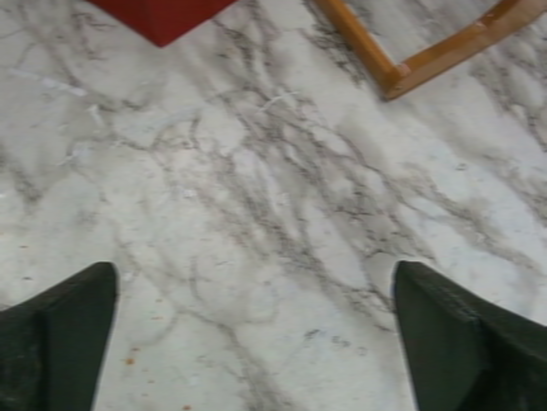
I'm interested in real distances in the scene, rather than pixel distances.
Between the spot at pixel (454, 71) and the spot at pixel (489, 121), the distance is 2 inches.
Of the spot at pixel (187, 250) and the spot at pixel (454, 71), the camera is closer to the spot at pixel (187, 250).
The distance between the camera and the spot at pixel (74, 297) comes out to 5 inches.
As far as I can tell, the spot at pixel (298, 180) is 15 inches from the camera.
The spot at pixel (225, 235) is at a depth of 14 inches.
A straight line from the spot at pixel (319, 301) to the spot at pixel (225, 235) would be 3 inches long.
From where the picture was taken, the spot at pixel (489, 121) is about 16 inches away.
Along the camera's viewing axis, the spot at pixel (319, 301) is 14 inches out.
